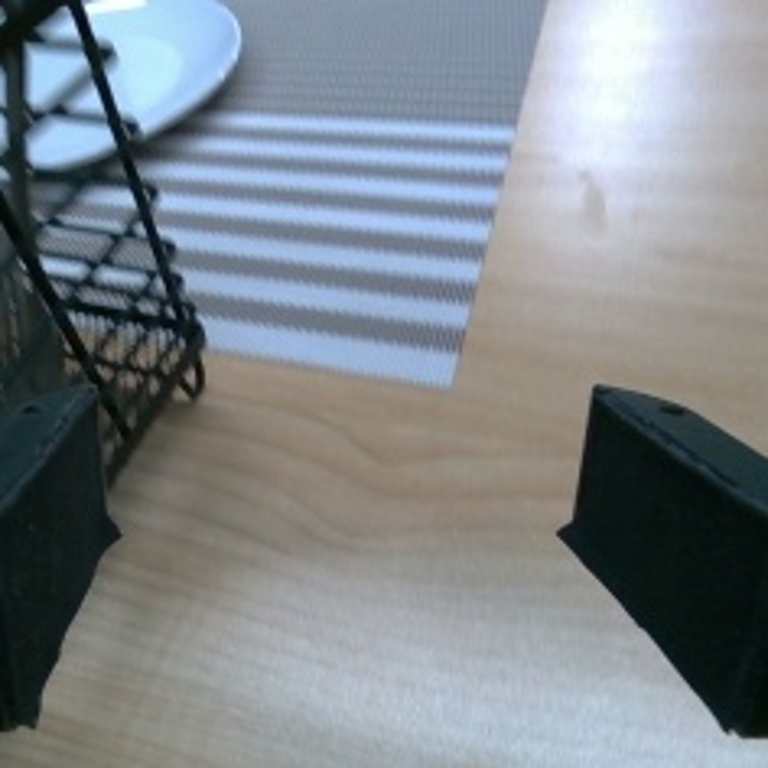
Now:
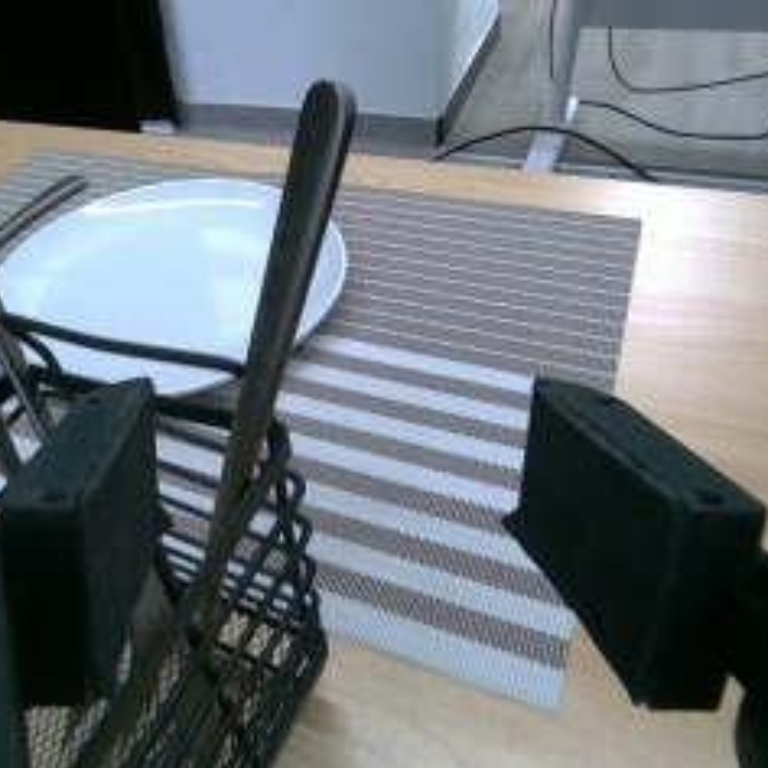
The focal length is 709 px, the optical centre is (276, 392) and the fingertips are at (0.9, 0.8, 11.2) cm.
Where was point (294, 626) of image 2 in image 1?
[168, 320]
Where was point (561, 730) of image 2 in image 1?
[455, 403]
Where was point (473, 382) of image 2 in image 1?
[375, 135]
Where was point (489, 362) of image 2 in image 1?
[392, 118]
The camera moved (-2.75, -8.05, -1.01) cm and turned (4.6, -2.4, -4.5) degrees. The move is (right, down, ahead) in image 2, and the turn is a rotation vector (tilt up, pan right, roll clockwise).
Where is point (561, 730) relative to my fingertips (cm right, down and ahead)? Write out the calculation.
Match in image 1: (455, 403)
Lens distortion: small
With the camera's turn undone = (455, 403) rotated by (-4.6, 2.4, 4.5) degrees = (484, 476)
Shift in y = 476 − 730 = -254 px
Pixels from centre = 476 − 392 = 84 px
Depth = (focal length × move down − pixels from centre × move ahead) / shift = (709 × (-8.05) − 84 × (-1.01)) / (-254) = (-5707.45 − (-84.84)) / (-254) = -5622.61 / (-254) = 22.1 cm
Right of the camera = (x − centre x) × depth / focal length = (561 − 276) × 22.1 / 709 = 8.9 cm
Down from the camera = (y − centre y) × depth / focal length = (730 − 392) × 22.1 / 709 = 10.5 cm
From the fingertips = (right, down, depth) − fingertips = (8.9, 10.5, 22.1) − (0.9, 0.8, 11.2) = (8.0, 9.7, 10.9) cm
Would the fingertips close on that exact spot? no
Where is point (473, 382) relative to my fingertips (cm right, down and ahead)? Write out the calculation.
Match in image 1: (375, 135)
Lens distortion: small
With the camera's turn undone = (375, 135) rotated by (-4.6, 2.4, 4.5) degrees = (420, 206)
Shift in y = 206 − 382 = -176 px
Pixels from centre = 206 − 392 = -186 px
Depth = (focal length × move down − pixels from centre × move ahead) / shift = (709 × (-8.05) − (-186) × (-1.01)) / (-176) = (-5707.45 − 187.86) / (-176) = -5895.31 / (-176) = 33.5 cm
Right of the camera = (x − centre x) × depth / focal length = (473 − 276) × 33.5 / 709 = 9.3 cm
Down from the camera = (y − centre y) × depth / focal length = (382 − 392) × 33.5 / 709 = -0.5 cm
From the fingertips = (right, down, depth) − fingertips = (9.3, -0.5, 33.5) − (0.9, 0.8, 11.2) = (8.4, -1.3, 22.3) cm
Would the fingertips close on that exact spot? no
